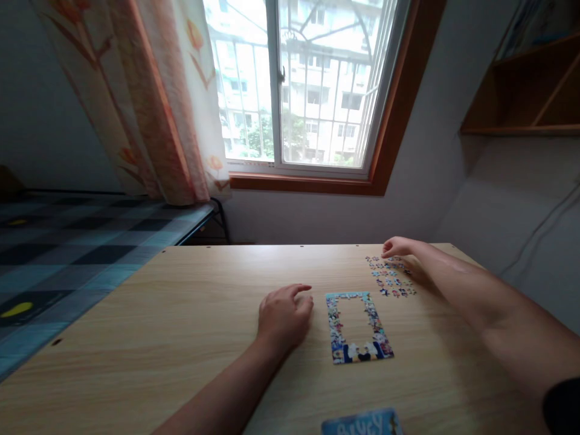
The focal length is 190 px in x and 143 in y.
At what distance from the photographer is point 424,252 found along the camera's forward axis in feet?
1.124

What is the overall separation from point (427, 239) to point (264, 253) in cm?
115.8

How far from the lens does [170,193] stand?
3.491ft

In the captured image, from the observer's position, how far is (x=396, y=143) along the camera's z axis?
38.00 inches

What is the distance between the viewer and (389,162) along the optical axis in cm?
102.5

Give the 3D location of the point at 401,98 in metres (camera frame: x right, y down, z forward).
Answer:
(0.538, -0.776, 0.843)

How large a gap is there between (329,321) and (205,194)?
97.9 centimetres

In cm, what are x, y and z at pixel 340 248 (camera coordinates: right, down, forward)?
(16.0, 13.1, 59.3)

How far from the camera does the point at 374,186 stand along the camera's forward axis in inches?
44.60

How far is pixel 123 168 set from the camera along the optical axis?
1.092 m

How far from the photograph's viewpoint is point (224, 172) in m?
1.169

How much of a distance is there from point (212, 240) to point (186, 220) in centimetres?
37.9

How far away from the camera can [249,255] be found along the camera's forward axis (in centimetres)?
57.5

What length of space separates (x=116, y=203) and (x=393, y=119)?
1437 mm

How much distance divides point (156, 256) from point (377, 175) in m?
1.091

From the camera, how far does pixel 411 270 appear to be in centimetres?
46.5

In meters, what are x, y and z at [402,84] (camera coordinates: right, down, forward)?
(0.521, -0.840, 0.811)

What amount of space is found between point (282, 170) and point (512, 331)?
4.115 ft
